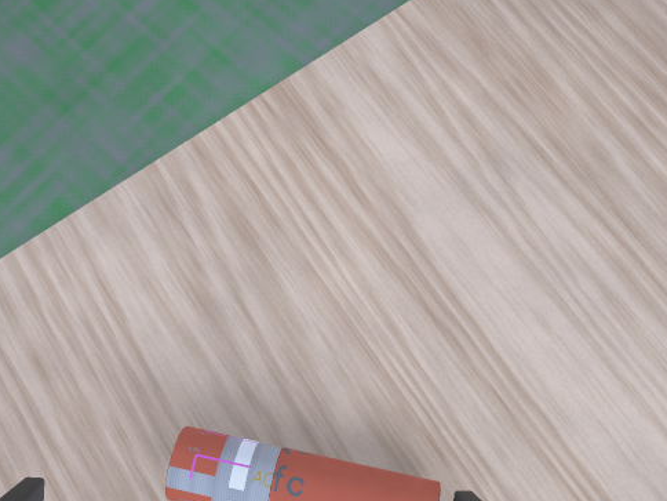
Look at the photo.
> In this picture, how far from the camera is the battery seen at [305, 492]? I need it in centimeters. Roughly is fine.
19 cm.
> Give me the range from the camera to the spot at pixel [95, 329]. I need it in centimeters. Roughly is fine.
22 cm.
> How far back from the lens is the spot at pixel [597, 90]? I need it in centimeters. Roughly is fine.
24 cm.
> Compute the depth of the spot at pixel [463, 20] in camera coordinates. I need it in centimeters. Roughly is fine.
25 cm.
